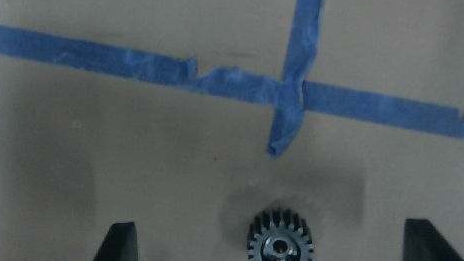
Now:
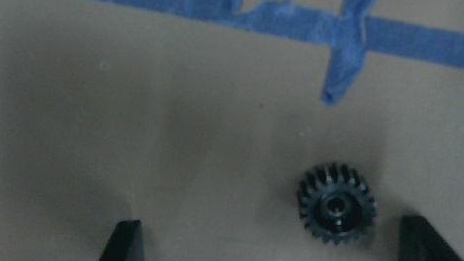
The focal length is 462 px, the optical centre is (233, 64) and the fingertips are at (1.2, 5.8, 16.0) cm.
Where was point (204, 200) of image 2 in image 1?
[166, 241]
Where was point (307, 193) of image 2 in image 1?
[254, 236]
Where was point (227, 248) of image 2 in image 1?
out of view
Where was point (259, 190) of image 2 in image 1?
[214, 233]
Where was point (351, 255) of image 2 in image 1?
out of view
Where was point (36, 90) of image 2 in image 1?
[18, 145]
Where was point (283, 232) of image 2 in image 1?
out of view
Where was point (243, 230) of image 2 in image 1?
out of view
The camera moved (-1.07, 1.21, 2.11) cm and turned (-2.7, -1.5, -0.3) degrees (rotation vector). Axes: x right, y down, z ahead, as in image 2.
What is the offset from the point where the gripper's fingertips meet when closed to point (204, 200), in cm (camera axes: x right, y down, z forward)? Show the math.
Same point in image 1: (166, 241)
Lens distortion: small
Without the rotation = (166, 241) rotated by (2.7, 1.5, 0.3) degrees = (178, 216)
Parallax in x = 178 − 204 = -26 px
Pixels from centre = 178 − 233 = -55 px
Depth = (focal length × move right − pixels from centre × move ahead) ÷ parallax = (462 × (-1.07) − (-55) × 2.11) ÷ (-26) = (-494.34 − (-116.05)) ÷ (-26) = -378.29 ÷ (-26) = 14.5 cm
Right of the camera = (x − centre x) × depth ÷ focal length = (204 − 233) × 14.5 ÷ 462 = -0.9 cm
Down from the camera = (y − centre y) × depth ÷ focal length = (200 − 64) × 14.5 ÷ 462 = 4.3 cm
Offset = (right, down, depth) − fingertips = (-0.9, 4.3, 14.5) − (1.2, 5.8, 16.0) = (-2.1, -1.5, -1.5) cm
Between the fingers? maybe
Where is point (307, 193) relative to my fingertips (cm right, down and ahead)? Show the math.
Same point in image 1: (254, 236)
Lens distortion: small
Without the rotation = (254, 236) rotated by (2.7, 1.5, 0.3) degrees = (265, 212)
Parallax in x = 265 − 307 = -42 px
Pixels from centre = 265 − 233 = 32 px
Depth = (focal length × move right − pixels from centre × move ahead) ÷ parallax = (462 × (-1.07) − 32 × 2.11) ÷ (-42) = (-494.34 − 67.52) ÷ (-42) = -561.86 ÷ (-42) = 13.4 cm
Right of the camera = (x − centre x) × depth ÷ focal length = (307 − 233) × 13.4 ÷ 462 = 2.1 cm
Down from the camera = (y − centre y) × depth ÷ focal length = (193 − 64) × 13.4 ÷ 462 = 3.7 cm
Offset = (right, down, depth) − fingertips = (2.1, 3.7, 13.4) − (1.2, 5.8, 16.0) = (0.9, -2.1, -2.6) cm
Between the fingers? no
